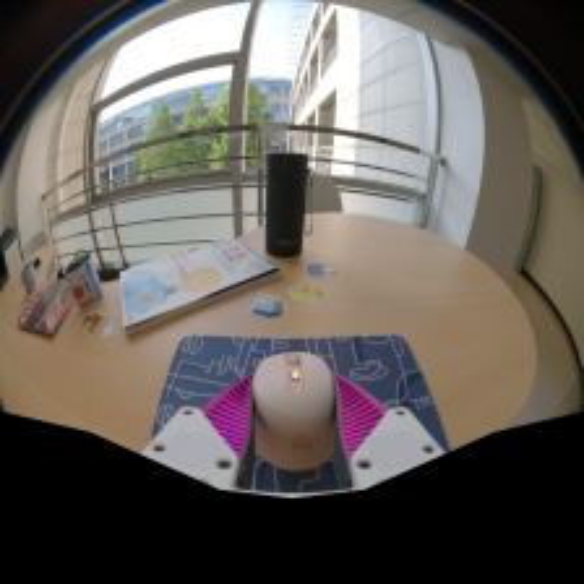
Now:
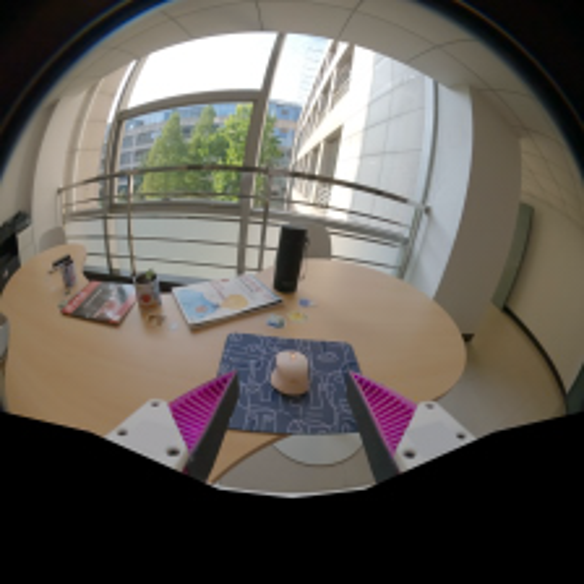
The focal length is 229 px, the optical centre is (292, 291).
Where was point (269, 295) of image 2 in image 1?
[259, 264]
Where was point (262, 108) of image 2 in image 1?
[243, 68]
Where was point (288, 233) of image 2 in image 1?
[278, 160]
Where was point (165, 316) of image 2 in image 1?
[102, 316]
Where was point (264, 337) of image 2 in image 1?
[245, 340]
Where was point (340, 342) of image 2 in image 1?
[385, 337]
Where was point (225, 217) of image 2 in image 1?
[215, 185]
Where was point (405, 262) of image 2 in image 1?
[424, 219]
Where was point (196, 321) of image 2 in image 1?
[136, 320]
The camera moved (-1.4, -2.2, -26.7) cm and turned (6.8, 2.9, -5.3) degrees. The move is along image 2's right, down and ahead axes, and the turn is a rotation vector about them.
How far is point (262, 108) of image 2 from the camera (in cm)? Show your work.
In image 1: (243, 68)
Lens distortion: too large to triangulate
Depth by eye ≈ 133.8 cm
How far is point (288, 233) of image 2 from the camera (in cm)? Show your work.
In image 1: (278, 160)
Lens distortion: too large to triangulate
Depth by eye ≈ 66.1 cm
